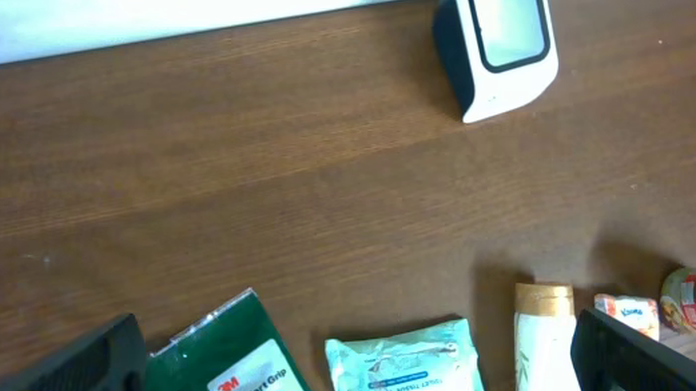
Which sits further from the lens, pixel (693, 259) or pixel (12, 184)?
pixel (693, 259)
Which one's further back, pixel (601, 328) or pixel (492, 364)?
pixel (492, 364)
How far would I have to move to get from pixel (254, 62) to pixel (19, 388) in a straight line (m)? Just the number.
0.374
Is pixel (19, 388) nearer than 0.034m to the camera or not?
nope
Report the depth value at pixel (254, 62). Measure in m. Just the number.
0.404
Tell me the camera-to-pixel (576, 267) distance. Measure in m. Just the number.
0.420
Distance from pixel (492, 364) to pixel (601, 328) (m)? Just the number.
0.341
